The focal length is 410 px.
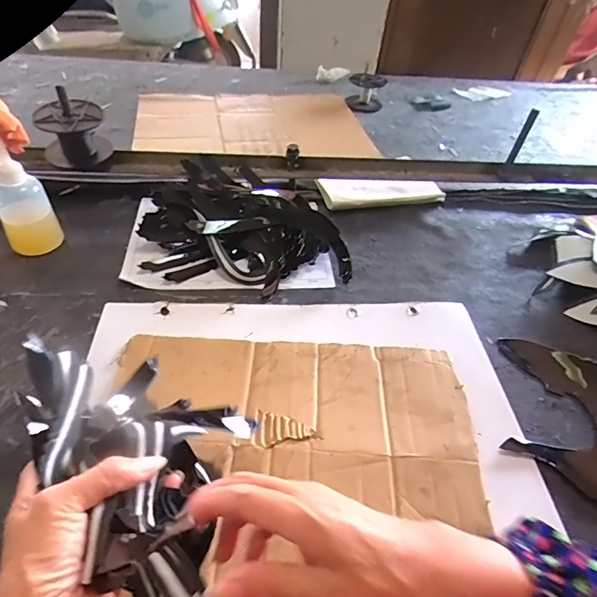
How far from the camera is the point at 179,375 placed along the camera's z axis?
0.457 meters

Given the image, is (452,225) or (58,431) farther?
(452,225)

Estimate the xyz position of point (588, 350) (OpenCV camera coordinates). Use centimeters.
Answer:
(36.1, 6.4, 51.3)

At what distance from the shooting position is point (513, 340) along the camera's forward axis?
0.524 m

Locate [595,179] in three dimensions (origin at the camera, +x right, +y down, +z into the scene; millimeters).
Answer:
(554, -222, 768)

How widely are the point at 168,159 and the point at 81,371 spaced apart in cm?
45.7

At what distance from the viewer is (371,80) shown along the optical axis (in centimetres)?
105.8

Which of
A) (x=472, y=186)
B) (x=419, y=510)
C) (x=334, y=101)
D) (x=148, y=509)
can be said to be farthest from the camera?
(x=334, y=101)

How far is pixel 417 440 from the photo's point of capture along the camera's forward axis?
417 millimetres

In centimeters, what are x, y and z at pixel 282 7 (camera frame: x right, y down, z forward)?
(-7.7, -144.0, 203.8)

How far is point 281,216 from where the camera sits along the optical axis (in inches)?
23.10

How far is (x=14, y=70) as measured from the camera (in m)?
1.086

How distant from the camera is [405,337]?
20.62 inches

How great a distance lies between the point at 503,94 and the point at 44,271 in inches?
53.01

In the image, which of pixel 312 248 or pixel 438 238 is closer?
pixel 312 248

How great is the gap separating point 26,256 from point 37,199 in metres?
0.083

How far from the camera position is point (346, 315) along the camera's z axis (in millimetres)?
543

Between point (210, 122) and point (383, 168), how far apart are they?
424 millimetres

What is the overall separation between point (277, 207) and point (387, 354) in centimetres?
25.4

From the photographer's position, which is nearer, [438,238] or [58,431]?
[58,431]

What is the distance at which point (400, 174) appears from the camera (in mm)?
739

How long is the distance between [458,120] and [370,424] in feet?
3.251

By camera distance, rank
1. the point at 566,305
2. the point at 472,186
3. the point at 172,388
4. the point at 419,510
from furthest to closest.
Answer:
1. the point at 472,186
2. the point at 566,305
3. the point at 172,388
4. the point at 419,510
